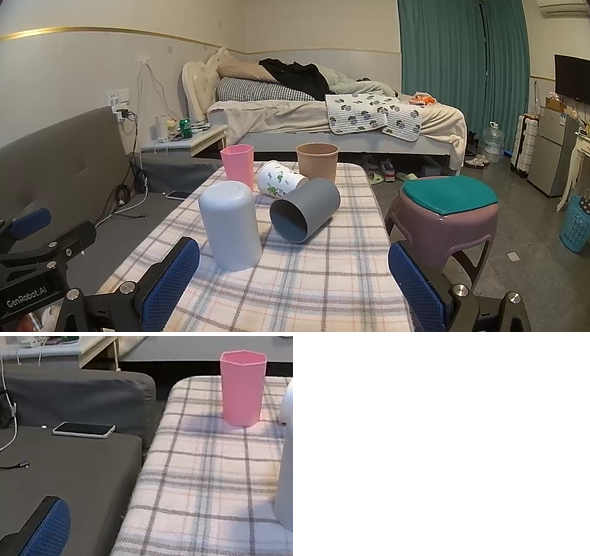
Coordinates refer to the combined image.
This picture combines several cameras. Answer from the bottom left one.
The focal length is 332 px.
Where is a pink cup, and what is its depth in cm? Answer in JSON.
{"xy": [243, 387], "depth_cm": 43.9}
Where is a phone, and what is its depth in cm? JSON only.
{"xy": [84, 428], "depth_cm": 86.5}
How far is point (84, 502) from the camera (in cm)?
61.6
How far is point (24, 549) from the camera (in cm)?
7.6
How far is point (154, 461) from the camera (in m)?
0.393
